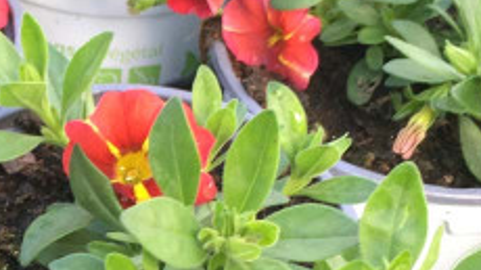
Distance (the red flower with yellow center at pixel (130, 145), the potted plant at pixel (78, 225)) = 2.7 cm.
viewer distance to the red flower with yellow center at pixel (130, 145) = 58.3 cm.
the red flower with yellow center at pixel (130, 145) longest dimension = 4.4 cm.
